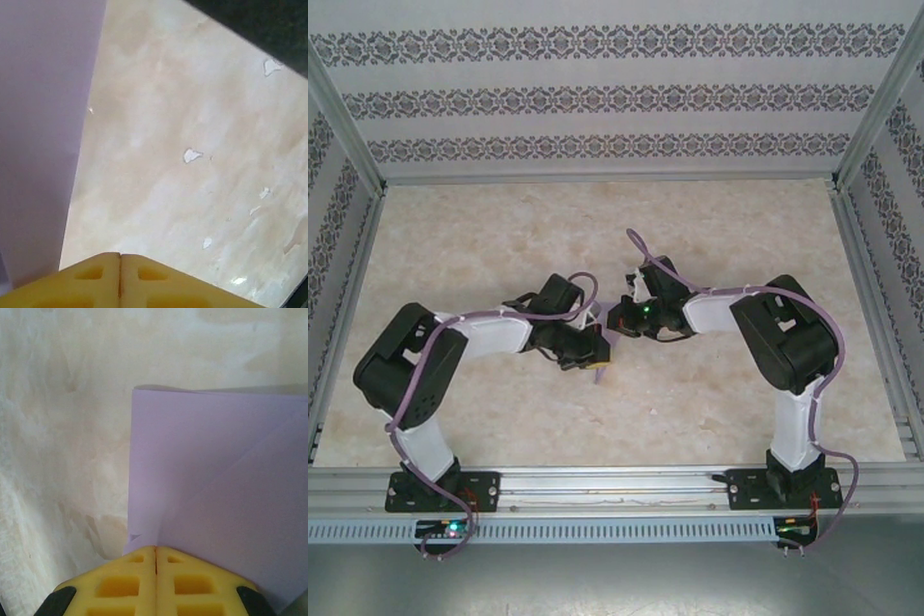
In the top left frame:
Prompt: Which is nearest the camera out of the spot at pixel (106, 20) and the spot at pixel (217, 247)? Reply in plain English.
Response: The spot at pixel (106, 20) is closer.

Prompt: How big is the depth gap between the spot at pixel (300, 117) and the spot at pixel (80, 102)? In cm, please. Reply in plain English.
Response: About 11.4 cm further away.

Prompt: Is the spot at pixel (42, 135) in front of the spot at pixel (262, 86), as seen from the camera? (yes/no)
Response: yes

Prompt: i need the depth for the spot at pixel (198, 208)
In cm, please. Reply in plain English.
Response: It's 16.4 cm away.

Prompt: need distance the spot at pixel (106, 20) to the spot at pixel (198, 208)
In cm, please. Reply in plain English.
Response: The distance is about 9.3 cm.

